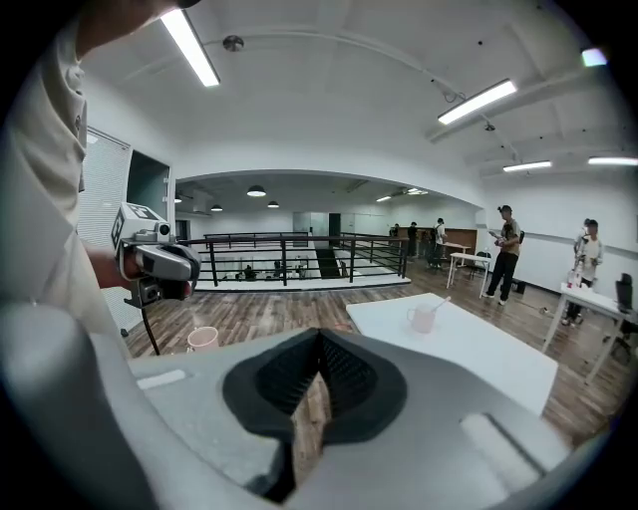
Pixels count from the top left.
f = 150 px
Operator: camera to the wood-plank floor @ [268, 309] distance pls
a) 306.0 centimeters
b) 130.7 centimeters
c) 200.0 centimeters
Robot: c
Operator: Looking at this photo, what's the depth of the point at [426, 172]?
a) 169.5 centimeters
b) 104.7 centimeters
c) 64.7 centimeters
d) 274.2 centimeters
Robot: d
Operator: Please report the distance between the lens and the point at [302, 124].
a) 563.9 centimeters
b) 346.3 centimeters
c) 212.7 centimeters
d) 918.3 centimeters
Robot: c
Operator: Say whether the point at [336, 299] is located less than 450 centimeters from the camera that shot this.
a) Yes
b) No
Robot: a
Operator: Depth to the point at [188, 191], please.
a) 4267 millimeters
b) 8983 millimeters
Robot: a
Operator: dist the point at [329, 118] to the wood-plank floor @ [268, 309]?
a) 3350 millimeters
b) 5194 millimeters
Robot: a
